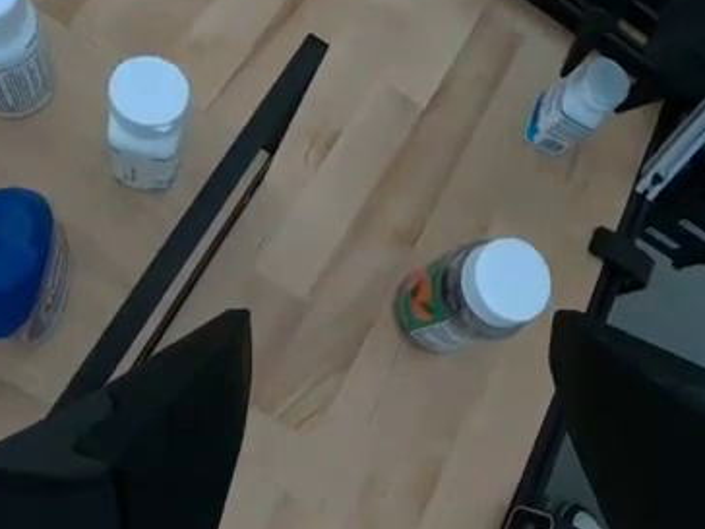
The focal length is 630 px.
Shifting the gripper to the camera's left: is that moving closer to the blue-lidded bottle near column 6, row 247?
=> yes
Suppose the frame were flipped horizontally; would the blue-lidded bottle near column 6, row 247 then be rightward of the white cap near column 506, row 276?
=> yes
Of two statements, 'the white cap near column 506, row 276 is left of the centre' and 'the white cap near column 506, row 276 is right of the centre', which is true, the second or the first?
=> the second
